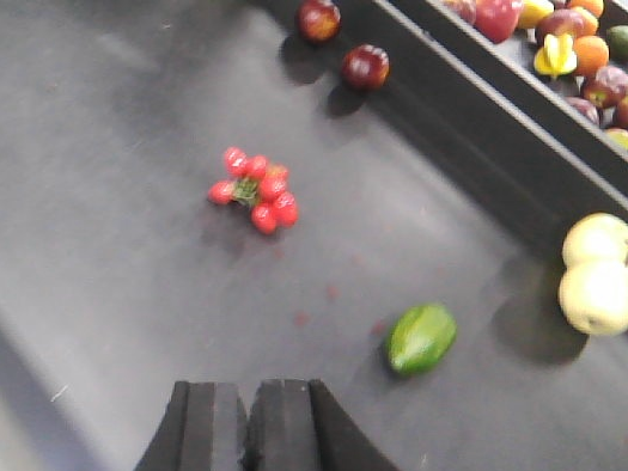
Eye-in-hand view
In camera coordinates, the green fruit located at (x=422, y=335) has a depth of 52 cm.
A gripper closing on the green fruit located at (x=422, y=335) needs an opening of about 5 cm.
